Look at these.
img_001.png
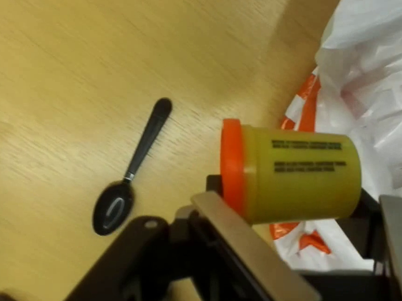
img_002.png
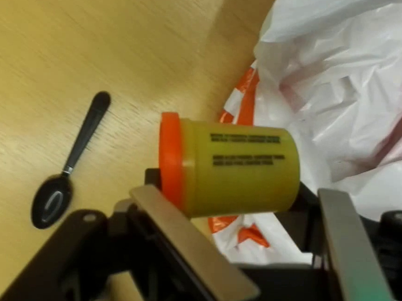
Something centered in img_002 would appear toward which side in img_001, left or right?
Right
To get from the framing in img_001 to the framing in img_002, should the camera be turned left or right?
Right
